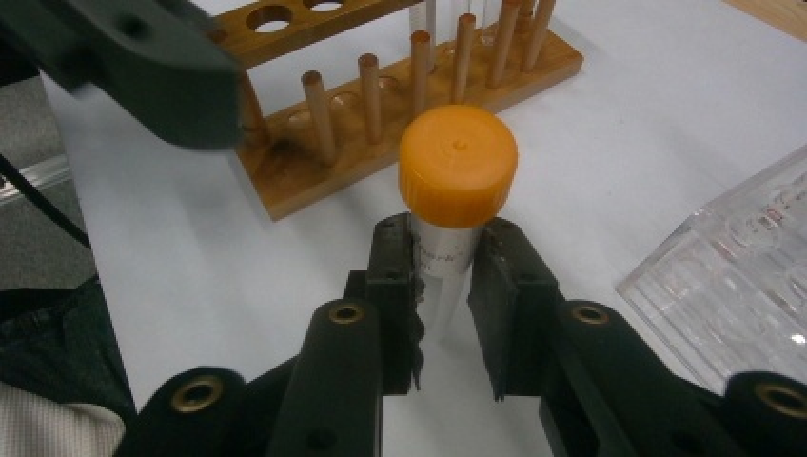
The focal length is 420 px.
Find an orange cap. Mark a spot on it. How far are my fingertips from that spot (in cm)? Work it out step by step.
Where the fingertips would meet: pixel (435, 252), depth ≈ 11.2 cm
Orange cap: pixel (457, 141), depth ≈ 5.7 cm
Forward = object depth - fingertip depth = 5.7 - 11.2 = -5.5 cm
Right of the fingertips ≈ -0.1 cm
Down from the fingertips ≈ -1.8 cm
Straight-line distance = √(forward² + right² + down²) = √((-5.5)² + (-0.1)² + (-1.8)²) = 5.8 cm
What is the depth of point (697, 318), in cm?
18.4
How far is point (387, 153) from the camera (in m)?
0.247
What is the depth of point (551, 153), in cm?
26.3
